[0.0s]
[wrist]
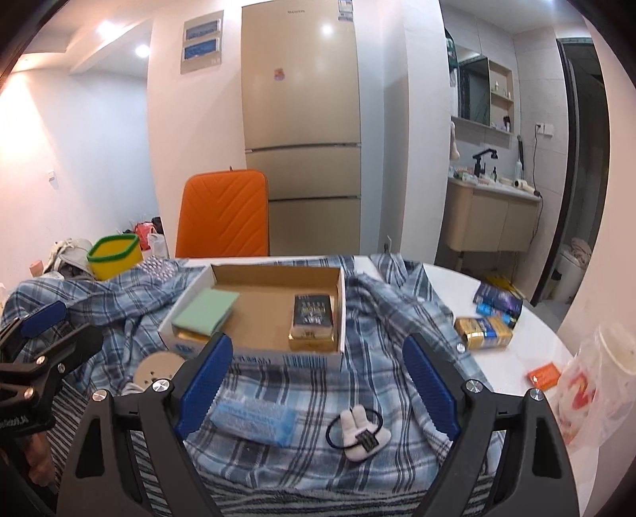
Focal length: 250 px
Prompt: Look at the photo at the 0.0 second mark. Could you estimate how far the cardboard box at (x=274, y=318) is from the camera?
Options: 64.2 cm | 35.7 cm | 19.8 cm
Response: 35.7 cm

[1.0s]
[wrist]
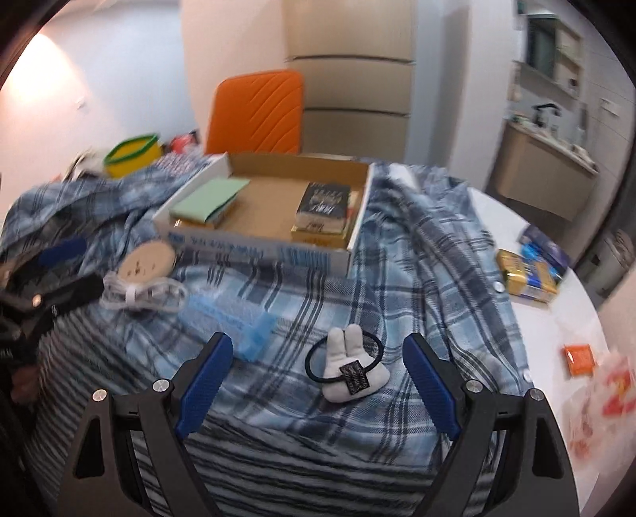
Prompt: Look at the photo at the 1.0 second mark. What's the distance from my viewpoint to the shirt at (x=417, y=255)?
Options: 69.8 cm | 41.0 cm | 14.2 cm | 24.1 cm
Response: 24.1 cm

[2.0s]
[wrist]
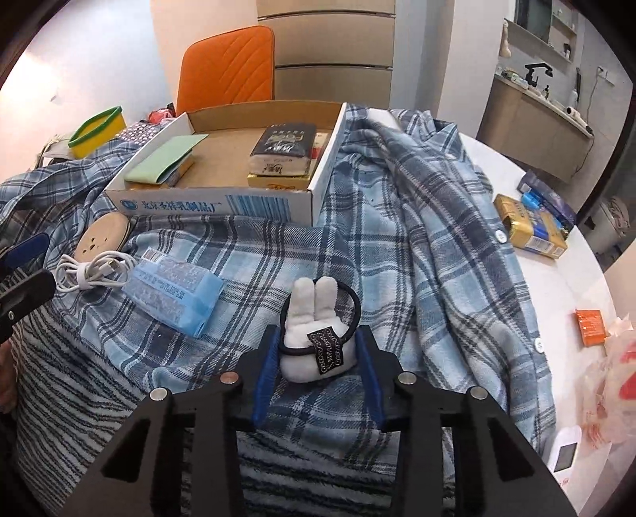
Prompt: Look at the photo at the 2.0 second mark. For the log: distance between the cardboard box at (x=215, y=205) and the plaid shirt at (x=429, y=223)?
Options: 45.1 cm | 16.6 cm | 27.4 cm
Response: 16.6 cm

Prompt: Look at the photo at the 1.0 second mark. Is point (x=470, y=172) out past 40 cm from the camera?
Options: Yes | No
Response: Yes

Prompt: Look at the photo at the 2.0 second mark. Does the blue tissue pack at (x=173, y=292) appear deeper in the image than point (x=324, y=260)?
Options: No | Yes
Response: No

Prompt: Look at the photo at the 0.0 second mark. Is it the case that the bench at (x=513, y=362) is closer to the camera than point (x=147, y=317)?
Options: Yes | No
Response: Yes

